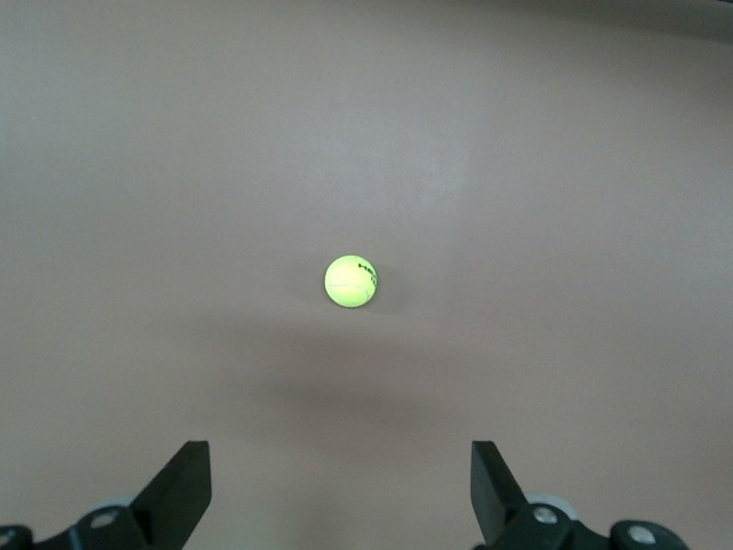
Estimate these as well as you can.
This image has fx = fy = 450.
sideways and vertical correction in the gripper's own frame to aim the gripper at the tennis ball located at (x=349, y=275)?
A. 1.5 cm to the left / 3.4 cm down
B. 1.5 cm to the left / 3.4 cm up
B. 1.5 cm to the left / 3.4 cm up
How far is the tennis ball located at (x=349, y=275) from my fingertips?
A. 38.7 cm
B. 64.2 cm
A. 38.7 cm
